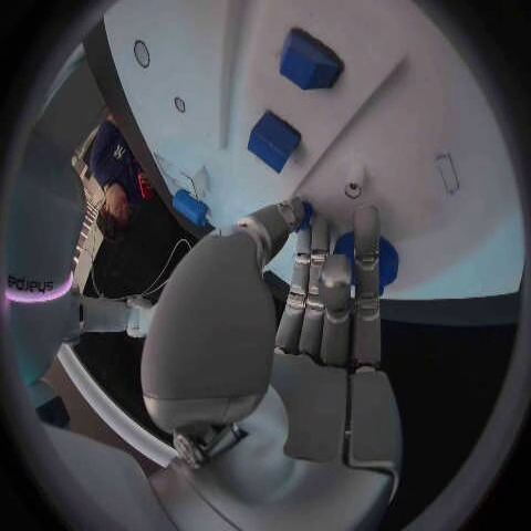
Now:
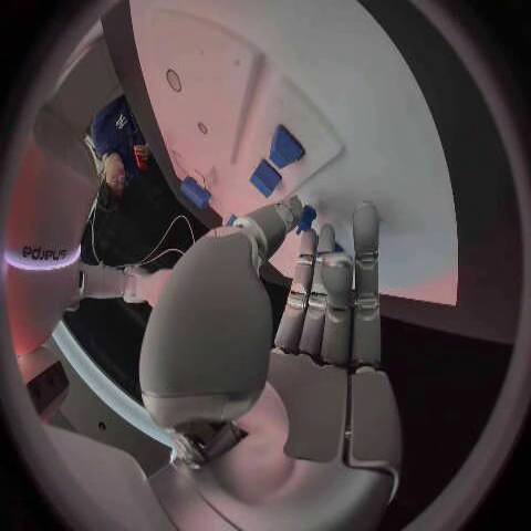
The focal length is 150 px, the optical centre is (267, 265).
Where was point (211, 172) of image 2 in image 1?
[202, 173]
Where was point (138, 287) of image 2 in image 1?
[141, 319]
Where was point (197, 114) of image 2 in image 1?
[172, 87]
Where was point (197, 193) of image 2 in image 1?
[191, 206]
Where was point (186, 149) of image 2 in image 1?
[169, 149]
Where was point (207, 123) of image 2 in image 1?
[184, 95]
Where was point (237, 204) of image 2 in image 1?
[236, 210]
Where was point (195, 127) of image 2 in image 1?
[171, 107]
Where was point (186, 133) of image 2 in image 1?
[165, 124]
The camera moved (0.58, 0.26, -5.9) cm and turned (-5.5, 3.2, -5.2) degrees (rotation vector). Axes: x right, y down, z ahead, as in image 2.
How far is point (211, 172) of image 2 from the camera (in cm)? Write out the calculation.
In image 1: (202, 173)
Lens distortion: too large to triangulate
Estimated depth ≈ 19.3 cm
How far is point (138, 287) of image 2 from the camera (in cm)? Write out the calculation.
In image 1: (141, 319)
Lens distortion: too large to triangulate
Estimated depth ≈ 44.3 cm
